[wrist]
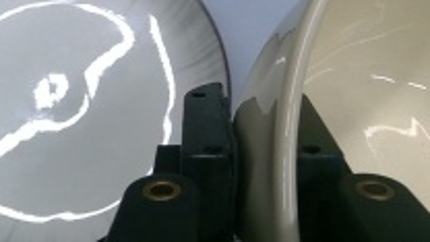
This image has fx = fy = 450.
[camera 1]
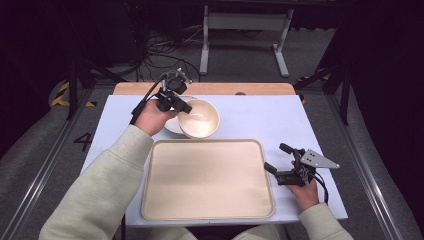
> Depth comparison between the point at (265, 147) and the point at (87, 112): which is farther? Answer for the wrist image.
The point at (87, 112)
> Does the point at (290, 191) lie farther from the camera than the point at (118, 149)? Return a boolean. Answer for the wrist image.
False
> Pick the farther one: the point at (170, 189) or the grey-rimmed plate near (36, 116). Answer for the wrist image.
The grey-rimmed plate near (36, 116)
